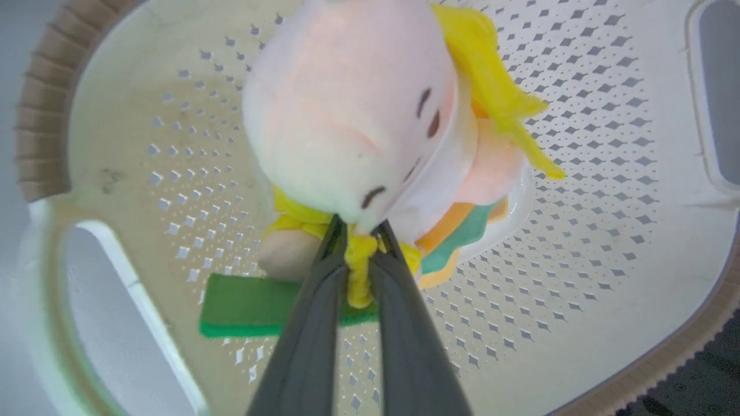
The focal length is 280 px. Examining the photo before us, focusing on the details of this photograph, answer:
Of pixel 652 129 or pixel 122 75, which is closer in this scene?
pixel 122 75

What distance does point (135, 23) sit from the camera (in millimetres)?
113

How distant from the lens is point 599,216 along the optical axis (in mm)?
185

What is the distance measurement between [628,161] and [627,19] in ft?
0.267

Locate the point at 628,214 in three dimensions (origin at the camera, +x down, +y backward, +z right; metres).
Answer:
(-0.005, -0.172, 0.162)

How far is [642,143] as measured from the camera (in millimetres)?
165

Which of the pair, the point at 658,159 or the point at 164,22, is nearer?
the point at 164,22

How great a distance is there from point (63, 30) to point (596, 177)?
0.285 metres

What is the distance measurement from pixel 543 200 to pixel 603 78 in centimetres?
9.0

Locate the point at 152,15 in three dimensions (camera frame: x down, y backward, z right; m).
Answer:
(-0.089, -0.116, -0.093)

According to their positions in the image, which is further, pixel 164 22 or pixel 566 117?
pixel 566 117

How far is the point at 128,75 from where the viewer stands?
0.408 feet

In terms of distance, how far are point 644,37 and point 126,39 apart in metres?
0.258

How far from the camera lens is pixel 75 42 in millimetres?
98

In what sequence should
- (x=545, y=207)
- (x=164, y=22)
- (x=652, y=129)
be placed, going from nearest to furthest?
(x=164, y=22), (x=652, y=129), (x=545, y=207)

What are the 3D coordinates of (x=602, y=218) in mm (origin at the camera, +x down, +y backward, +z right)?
(-2, -183, 154)

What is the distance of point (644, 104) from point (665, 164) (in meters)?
0.038

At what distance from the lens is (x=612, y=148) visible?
0.180 m

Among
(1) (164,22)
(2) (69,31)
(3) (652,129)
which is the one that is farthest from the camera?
(3) (652,129)

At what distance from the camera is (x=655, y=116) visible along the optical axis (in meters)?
0.155

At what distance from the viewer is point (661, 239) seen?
0.501 ft

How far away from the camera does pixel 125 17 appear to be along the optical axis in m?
0.109

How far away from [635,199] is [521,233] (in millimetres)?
73
